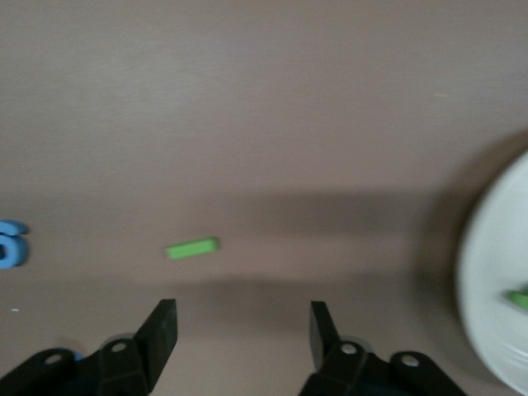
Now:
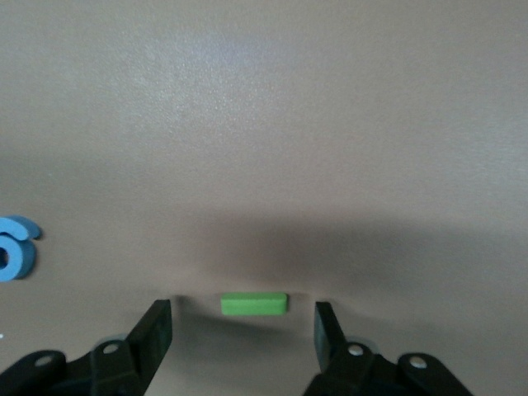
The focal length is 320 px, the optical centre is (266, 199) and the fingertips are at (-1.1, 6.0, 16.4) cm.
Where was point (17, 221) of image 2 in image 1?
[7, 222]
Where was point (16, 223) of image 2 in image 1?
[6, 224]
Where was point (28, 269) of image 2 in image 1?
[23, 258]
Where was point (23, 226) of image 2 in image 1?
[12, 225]
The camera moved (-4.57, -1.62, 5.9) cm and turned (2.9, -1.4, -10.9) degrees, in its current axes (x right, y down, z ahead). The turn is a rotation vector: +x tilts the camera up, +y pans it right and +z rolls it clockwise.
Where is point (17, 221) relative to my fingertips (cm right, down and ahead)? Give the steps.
In image 1: (7, 222)
Lens distortion: small
Without the rotation = (7, 222) rotated by (-2.9, 1.4, 10.9) degrees = (18, 190)
Disparity in y = 190 - 221 = -31 px
Pixels from centre = 190 - 199 = -9 px
Depth = (focal length × move down - pixels from centre × move ahead) / disparity = (320 × (-1.62) - (-9) × 5.9) / (-31) = (-518.4 - (-53.1)) / (-31) = -465.3 / (-31) = 15.0 cm
Right of the camera = (x - centre x) × depth / focal length = (17 - 266) × 15.0 / 320 = -11.7 cm
Down from the camera = (y - centre y) × depth / focal length = (221 - 199) × 15.0 / 320 = 1.0 cm
From the fingertips = (right, down, depth) - fingertips = (-11.7, 1.0, 15.0) - (-1.1, 6.0, 16.4) = (-10.6, -5.0, -1.4) cm
Between the fingers? no
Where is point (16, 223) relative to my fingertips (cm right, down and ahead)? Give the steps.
In image 1: (6, 224)
Lens distortion: small
Without the rotation = (6, 224) rotated by (-2.9, 1.4, 10.9) degrees = (17, 192)
Disparity in y = 192 - 223 = -31 px
Pixels from centre = 192 - 199 = -7 px
Depth = (focal length × move down - pixels from centre × move ahead) / disparity = (320 × (-1.62) - (-7) × 5.9) / (-31) = (-518.4 - (-41.3)) / (-31) = -477.1 / (-31) = 15.4 cm
Right of the camera = (x - centre x) × depth / focal length = (16 - 266) × 15.4 / 320 = -12.0 cm
Down from the camera = (y - centre y) × depth / focal length = (223 - 199) × 15.4 / 320 = 1.2 cm
From the fingertips = (right, down, depth) - fingertips = (-12.0, 1.2, 15.4) - (-1.1, 6.0, 16.4) = (-10.9, -4.8, -1.0) cm
Between the fingers? no
